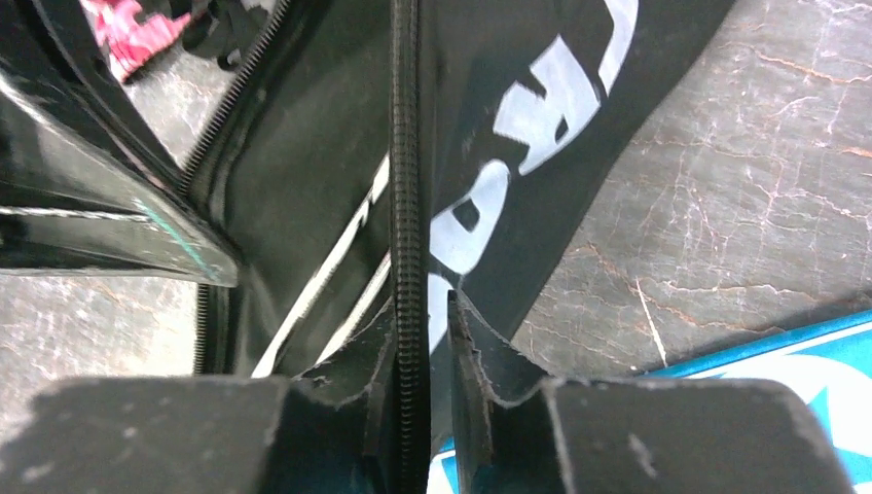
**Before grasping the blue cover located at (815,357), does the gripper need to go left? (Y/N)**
N.

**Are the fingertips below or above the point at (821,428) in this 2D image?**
Above.

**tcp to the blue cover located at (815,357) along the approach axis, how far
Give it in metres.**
0.011

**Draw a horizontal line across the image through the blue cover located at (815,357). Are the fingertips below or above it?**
Above.

